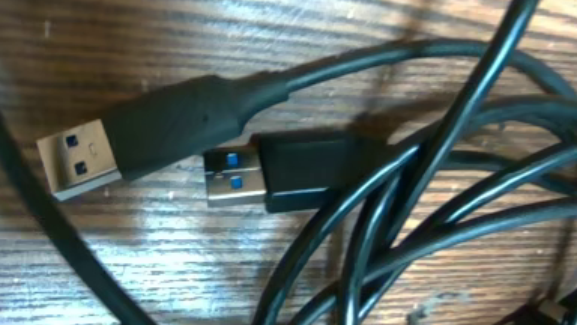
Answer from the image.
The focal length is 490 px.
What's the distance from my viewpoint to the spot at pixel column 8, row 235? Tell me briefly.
About 4.1 in from the camera.
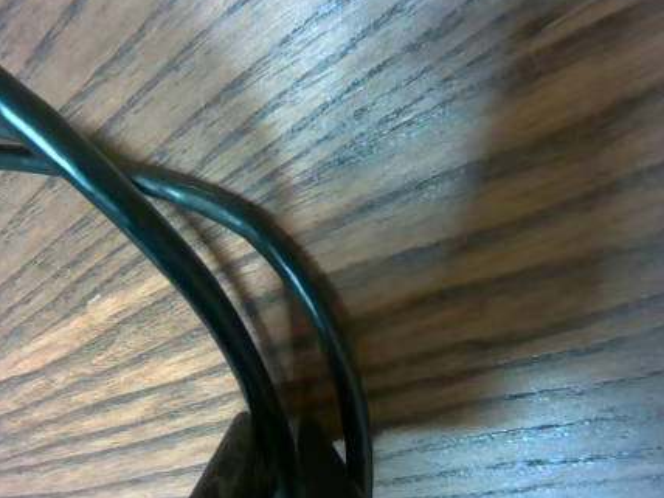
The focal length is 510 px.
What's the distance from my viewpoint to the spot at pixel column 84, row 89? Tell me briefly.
About 3.4 in from the camera.
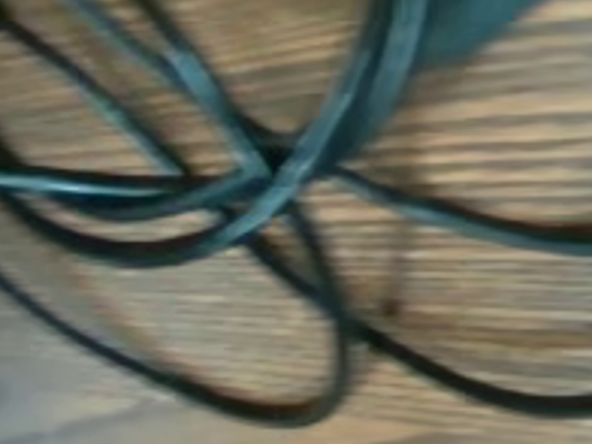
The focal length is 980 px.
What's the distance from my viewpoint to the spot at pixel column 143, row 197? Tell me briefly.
About 9.5 in from the camera.
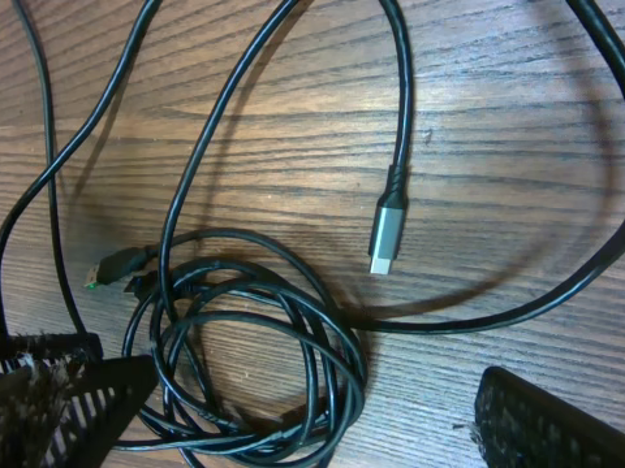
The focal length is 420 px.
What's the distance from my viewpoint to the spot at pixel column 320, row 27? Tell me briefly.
About 6.4 in from the camera.
